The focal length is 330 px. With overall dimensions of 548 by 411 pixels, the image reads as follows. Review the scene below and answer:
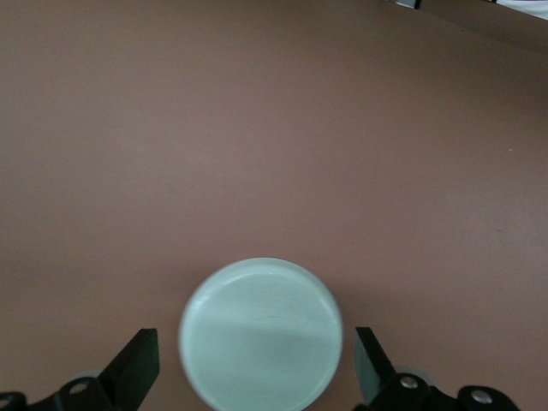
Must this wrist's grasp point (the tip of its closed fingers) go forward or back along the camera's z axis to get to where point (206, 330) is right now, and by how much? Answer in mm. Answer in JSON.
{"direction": "forward", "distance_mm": 188}

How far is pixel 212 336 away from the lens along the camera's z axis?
1.156 ft

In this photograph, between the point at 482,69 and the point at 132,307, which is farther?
the point at 482,69

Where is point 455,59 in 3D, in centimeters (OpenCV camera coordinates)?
(21.2, -17.8, 39.1)

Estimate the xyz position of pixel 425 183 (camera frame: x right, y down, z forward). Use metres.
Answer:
(0.174, -0.030, 0.388)

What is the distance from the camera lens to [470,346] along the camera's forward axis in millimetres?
393

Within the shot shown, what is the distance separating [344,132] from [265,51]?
12.8 cm

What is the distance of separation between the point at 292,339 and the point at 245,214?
14.4 cm

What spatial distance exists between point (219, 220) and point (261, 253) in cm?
5.9

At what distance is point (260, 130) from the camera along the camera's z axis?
375mm

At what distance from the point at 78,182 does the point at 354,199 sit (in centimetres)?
30.5

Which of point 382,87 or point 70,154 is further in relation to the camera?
point 382,87

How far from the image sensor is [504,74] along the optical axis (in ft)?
1.302

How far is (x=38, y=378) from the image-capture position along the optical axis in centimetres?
35.0

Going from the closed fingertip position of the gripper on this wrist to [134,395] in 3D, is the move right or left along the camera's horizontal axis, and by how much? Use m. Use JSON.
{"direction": "left", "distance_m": 0.044}

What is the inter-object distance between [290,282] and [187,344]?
129 millimetres

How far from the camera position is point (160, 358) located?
363 millimetres

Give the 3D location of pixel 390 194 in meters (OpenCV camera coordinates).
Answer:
(0.133, -0.017, 0.385)

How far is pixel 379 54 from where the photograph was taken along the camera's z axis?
1.258 ft

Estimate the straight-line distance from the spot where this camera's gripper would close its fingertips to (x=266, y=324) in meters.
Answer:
0.195

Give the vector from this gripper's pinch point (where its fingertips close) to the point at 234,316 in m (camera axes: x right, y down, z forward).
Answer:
(-0.035, 0.052, 0.189)

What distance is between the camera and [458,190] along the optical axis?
0.392 m

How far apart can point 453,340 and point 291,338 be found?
199 millimetres

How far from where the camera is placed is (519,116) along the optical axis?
0.399 metres

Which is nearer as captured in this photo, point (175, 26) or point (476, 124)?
point (175, 26)
